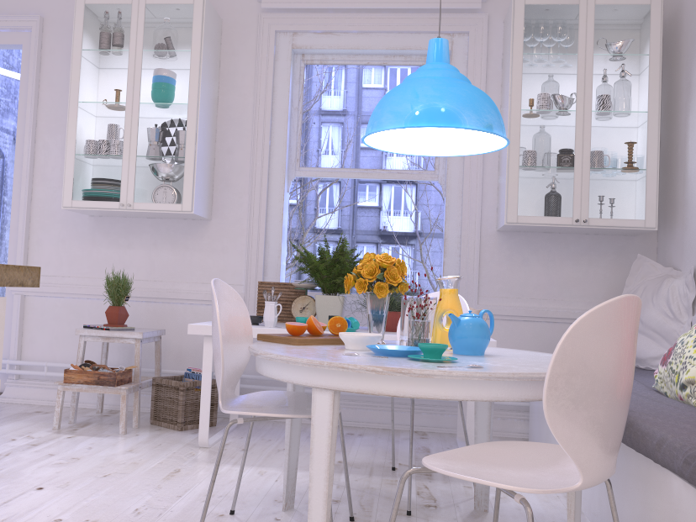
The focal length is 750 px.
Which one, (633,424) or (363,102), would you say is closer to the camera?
(633,424)

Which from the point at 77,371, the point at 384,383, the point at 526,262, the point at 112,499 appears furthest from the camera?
the point at 526,262

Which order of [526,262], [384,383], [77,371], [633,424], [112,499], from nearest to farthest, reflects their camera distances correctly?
1. [384,383]
2. [633,424]
3. [112,499]
4. [77,371]
5. [526,262]

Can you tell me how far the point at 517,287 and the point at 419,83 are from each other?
2154 mm

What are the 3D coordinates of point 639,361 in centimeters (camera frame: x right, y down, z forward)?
(154, 53, 401)

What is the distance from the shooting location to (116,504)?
2.72m

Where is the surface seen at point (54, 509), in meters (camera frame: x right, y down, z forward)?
(-1.04, 0.88, 2.62)

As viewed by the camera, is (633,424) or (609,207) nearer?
(633,424)

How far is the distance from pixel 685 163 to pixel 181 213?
9.32 feet

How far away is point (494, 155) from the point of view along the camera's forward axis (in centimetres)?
462

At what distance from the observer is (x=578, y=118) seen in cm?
420

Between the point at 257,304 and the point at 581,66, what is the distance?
2.29m

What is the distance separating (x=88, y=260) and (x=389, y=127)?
9.32ft

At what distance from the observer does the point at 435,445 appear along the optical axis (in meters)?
4.13

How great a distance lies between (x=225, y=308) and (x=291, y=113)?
2.60 metres

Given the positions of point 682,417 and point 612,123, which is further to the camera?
point 612,123

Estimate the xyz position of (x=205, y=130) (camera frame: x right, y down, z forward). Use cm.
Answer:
(-87, -80, 454)

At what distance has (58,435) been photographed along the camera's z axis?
3839 mm

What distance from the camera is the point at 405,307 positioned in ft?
8.85

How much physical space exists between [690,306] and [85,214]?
364 centimetres

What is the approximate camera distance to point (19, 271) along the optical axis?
4.99ft

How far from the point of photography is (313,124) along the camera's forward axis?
4878 millimetres

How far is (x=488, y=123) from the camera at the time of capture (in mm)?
2699
